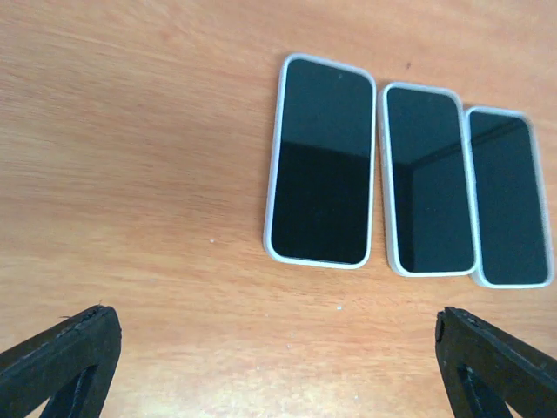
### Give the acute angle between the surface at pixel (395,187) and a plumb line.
roughly 89 degrees

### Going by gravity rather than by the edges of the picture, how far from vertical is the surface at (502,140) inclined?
roughly 89 degrees

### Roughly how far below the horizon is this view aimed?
roughly 71 degrees

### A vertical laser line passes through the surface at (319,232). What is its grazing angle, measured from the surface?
roughly 88 degrees

